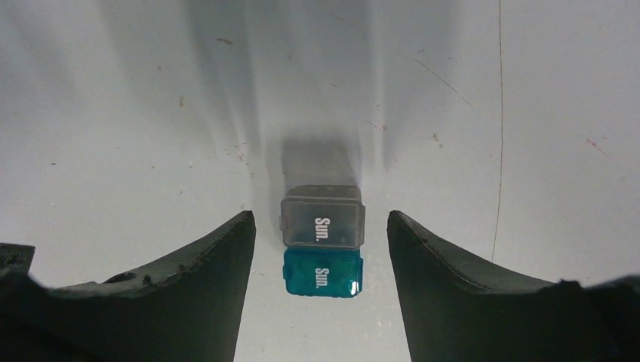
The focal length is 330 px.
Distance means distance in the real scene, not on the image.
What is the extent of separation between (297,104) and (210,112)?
4.4cm

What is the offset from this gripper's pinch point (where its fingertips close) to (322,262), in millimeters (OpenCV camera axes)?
(1, 20, 3)

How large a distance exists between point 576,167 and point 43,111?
0.896ft

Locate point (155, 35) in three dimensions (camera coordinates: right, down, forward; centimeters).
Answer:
(-7.8, -6.9, 15.1)

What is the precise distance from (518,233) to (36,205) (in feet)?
0.910

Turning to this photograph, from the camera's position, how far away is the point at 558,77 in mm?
141

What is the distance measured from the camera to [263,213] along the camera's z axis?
18.1 centimetres

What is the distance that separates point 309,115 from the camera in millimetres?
158

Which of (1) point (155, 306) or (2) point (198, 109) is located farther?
(2) point (198, 109)

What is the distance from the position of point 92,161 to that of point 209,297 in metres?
0.137

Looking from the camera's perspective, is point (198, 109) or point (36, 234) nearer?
point (198, 109)

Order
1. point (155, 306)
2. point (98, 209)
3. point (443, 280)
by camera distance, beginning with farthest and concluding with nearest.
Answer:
point (98, 209) > point (443, 280) > point (155, 306)

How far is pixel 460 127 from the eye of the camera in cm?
15.3

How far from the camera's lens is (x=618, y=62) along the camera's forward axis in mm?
137

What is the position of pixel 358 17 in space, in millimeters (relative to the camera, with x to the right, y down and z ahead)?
(15, -72, 141)

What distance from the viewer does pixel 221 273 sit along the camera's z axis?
4.00 inches

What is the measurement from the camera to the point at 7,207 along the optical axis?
0.196 m

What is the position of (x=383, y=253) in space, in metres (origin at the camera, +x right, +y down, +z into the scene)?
(0.034, 0.040, 0.183)

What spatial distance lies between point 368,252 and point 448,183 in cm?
5.8

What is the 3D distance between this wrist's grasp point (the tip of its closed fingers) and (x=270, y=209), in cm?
4.1

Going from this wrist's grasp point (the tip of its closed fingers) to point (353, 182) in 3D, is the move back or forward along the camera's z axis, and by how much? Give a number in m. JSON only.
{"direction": "forward", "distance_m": 0.019}

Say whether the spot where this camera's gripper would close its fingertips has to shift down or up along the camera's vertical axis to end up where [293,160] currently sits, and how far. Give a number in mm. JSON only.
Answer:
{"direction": "up", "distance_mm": 28}

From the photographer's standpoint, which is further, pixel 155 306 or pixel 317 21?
pixel 317 21

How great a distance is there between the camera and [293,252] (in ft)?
0.505

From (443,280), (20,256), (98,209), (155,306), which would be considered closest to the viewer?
(155,306)

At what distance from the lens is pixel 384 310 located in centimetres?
19.8

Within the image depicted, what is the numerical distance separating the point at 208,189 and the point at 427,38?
13.3cm
